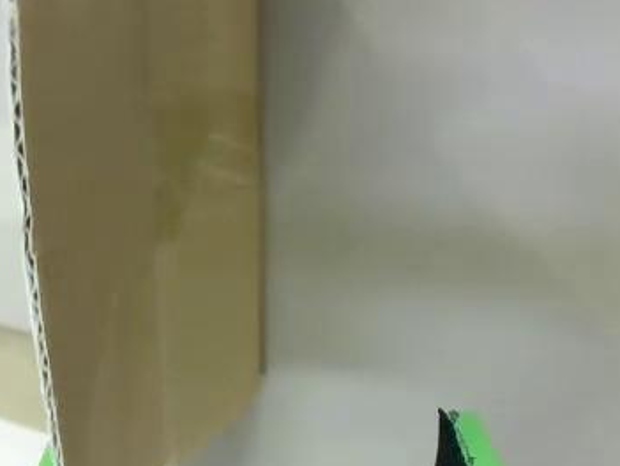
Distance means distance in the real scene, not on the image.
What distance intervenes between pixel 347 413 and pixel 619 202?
173 millimetres

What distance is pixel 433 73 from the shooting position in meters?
0.28

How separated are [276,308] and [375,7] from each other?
156mm

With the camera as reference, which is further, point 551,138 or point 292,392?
point 292,392

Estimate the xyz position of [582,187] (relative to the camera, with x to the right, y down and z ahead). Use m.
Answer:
(0.120, -0.021, 0.268)

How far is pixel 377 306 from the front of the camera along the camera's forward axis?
1.019 feet

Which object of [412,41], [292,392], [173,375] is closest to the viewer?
[173,375]

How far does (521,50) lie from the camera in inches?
10.44

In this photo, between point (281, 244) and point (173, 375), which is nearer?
point (173, 375)

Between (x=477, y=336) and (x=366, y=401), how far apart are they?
6.8 centimetres

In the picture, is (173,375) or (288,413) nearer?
(173,375)

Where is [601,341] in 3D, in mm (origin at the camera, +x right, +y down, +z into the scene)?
(136, 47, 276)

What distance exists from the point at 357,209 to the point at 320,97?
0.181 feet

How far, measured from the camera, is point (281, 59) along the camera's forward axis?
0.30 m

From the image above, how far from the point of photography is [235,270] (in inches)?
11.57

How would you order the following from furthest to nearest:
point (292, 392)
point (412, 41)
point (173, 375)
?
1. point (292, 392)
2. point (412, 41)
3. point (173, 375)

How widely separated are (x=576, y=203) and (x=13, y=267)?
0.33 metres

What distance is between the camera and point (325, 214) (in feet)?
1.02

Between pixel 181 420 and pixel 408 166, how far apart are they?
15.0 cm

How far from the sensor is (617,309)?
0.891ft

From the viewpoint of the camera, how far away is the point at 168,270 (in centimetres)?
22.4

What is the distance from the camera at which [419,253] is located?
29.9 cm

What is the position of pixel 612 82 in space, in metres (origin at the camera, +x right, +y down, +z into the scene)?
(0.131, -0.067, 0.254)
